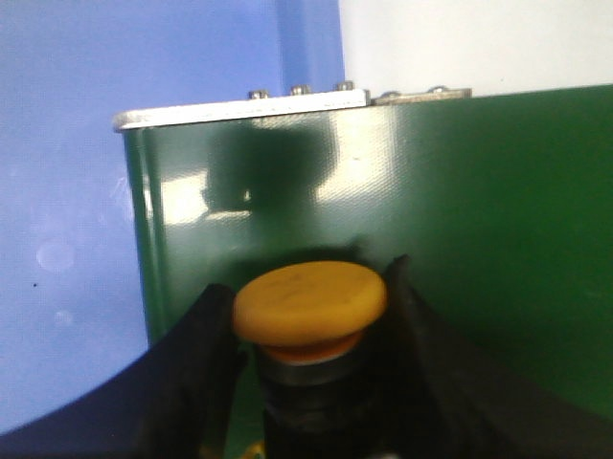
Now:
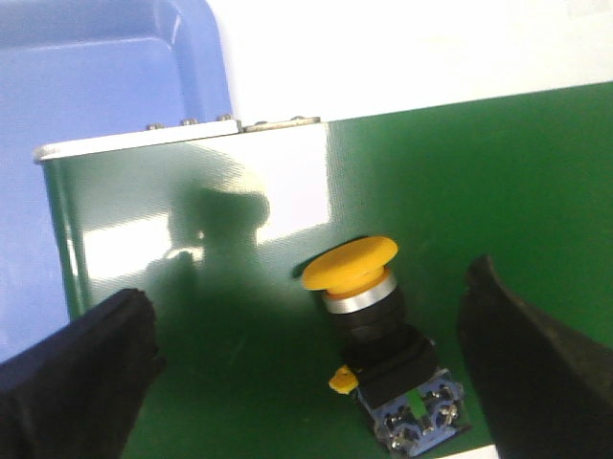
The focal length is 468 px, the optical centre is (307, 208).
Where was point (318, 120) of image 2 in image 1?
[467, 94]
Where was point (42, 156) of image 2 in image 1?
[124, 124]
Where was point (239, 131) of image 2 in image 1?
[366, 104]
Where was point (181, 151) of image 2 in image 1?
[289, 127]
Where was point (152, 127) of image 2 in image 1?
[256, 95]
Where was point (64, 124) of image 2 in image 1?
[145, 83]
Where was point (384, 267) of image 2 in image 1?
moved
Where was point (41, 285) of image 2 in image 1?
[111, 265]
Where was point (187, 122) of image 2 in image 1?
[298, 90]
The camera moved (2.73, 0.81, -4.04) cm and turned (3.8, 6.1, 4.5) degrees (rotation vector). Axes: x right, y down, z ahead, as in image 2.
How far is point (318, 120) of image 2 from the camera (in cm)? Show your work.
In image 1: (467, 94)
Lens distortion: small
Corrected for the turn = (467, 94) rotated by (-3.8, -6.1, -4.5) degrees = (404, 119)
Shift in x = 404 - 318 = 86 px
Pixels from centre = 404 - 307 = 97 px
Depth = (focal length × move right - pixels from centre × move ahead) / shift = (468 × 2.73 - 97 × (-4.04)) / 86 = (1277.64 - (-391.88)) / 86 = 1669.52 / 86 = 19.4 cm
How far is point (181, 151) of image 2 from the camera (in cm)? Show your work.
In image 1: (289, 127)
Lens distortion: small
Corrected for the turn = (289, 127) rotated by (-3.8, -6.1, -4.5) degrees = (234, 162)
Shift in x = 234 - 181 = 53 px
Pixels from centre = 234 - 307 = -73 px
Depth = (focal length × move right - pixels from centre × move ahead) / shift = (468 × 2.73 - (-73) × (-4.04)) / 53 = (1277.64 - 294.92) / 53 = 982.72 / 53 = 18.5 cm
